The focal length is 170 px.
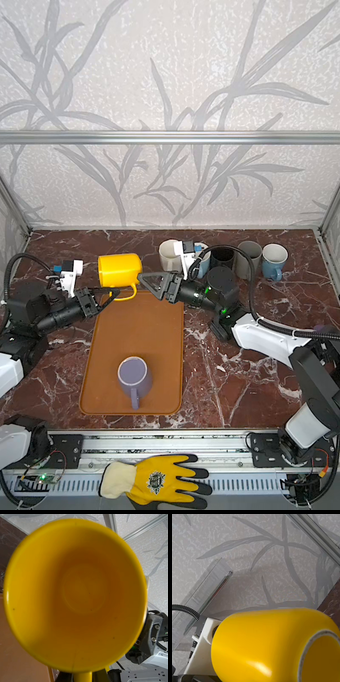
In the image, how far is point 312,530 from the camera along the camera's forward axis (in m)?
0.706

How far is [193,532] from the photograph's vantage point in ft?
2.028

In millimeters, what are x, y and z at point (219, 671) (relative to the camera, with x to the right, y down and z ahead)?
(-31, 59, 139)

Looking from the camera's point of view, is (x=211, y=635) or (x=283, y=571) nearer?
(x=211, y=635)

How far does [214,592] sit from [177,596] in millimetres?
159

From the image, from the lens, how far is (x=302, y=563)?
2.390 feet

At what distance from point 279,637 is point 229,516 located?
631 millimetres

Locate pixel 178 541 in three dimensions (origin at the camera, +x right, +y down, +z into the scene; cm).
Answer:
(-27.5, -18.1, 60.3)

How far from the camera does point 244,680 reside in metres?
0.112

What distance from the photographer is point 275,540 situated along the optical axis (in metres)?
0.698

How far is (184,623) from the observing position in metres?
0.577

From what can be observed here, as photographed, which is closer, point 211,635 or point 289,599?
point 211,635

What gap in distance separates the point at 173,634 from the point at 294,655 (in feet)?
1.878

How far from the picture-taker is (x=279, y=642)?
0.101 metres

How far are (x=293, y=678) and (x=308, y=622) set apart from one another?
3.1cm

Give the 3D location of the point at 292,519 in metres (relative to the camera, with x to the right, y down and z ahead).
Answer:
(0.125, -0.265, 0.711)

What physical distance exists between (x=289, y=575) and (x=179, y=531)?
42.8 cm

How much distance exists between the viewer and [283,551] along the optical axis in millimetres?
708

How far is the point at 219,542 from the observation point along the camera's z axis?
0.643 meters

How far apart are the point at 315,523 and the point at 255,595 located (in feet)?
1.047
